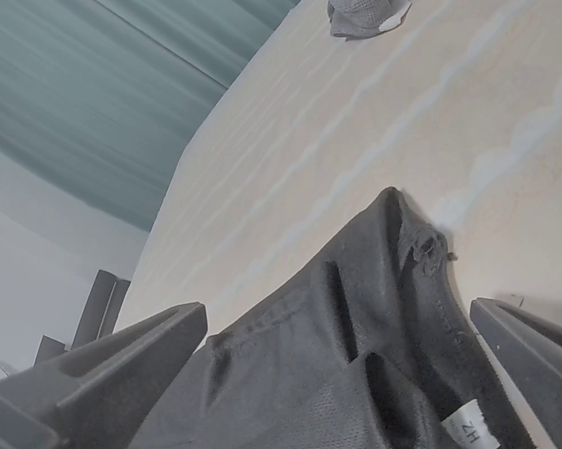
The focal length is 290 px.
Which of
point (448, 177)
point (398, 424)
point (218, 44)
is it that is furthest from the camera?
point (218, 44)

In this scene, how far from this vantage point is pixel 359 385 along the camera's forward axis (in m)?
0.113

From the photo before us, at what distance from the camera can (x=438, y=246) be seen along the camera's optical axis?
0.377 ft

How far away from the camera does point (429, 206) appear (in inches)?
5.19

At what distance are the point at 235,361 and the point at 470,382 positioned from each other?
0.156 meters

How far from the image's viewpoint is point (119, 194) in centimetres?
225.9

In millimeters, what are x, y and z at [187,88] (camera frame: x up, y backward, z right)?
(770, -1563, -572)

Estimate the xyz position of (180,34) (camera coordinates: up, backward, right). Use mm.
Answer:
(971, -1313, -576)

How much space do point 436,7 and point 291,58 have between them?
373 millimetres

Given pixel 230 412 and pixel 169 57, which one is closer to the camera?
pixel 230 412

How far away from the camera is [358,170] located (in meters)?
0.193

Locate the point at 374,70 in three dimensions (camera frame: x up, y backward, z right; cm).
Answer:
(13.6, -22.4, 8.1)

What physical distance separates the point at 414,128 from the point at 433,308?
0.109 metres

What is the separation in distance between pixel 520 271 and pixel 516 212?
24mm

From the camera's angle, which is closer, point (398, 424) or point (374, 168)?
point (398, 424)

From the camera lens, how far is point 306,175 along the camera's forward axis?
252 millimetres

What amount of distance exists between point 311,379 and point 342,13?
321 millimetres

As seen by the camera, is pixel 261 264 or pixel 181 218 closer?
pixel 261 264

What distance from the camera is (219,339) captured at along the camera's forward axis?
209mm

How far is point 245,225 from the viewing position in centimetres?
32.4

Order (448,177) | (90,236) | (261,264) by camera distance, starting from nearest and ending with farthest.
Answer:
(448,177) → (261,264) → (90,236)

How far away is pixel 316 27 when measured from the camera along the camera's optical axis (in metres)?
0.466

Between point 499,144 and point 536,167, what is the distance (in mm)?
23
